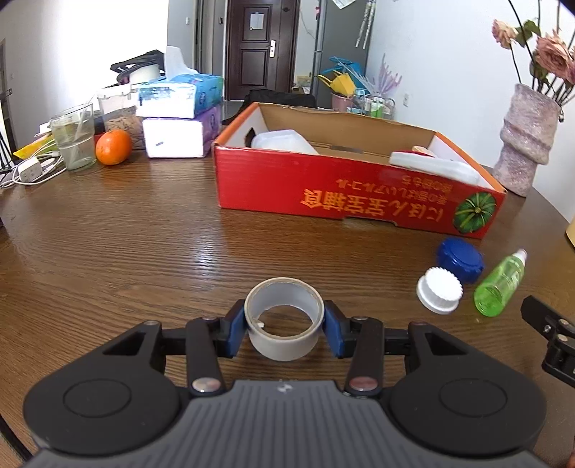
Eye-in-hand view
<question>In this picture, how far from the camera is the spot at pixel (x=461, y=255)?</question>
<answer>Its depth is about 8.6 inches.</answer>
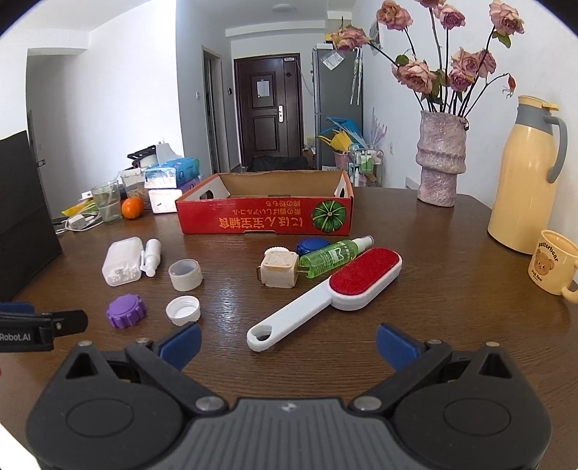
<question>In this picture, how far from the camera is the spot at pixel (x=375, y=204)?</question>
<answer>Its depth is about 23.5 inches.</answer>
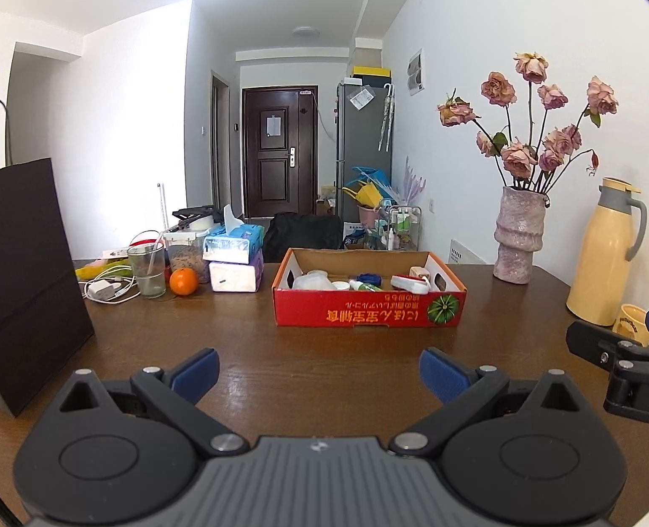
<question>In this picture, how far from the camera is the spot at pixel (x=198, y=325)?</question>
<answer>Its depth is about 20.0 inches.</answer>
